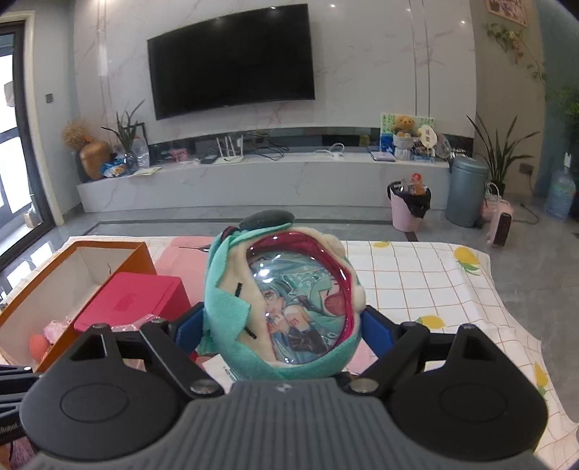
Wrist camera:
Operator: Depth to the teal plush at 282,300, please. [m] Number only.
Robot: 0.11
Operator: Tell me the distance from the viewpoint to the spot at pixel 111,176. [m] Number only.
Robot: 1.90
Operator: What's the z-distance of the spot at pixel 84,116 from the camera, in m? Number only.
Robot: 1.83
Operator: how far away is the spot at pixel 111,176 from the teal plush at 282,300
[m] Number only.
Robot: 2.40
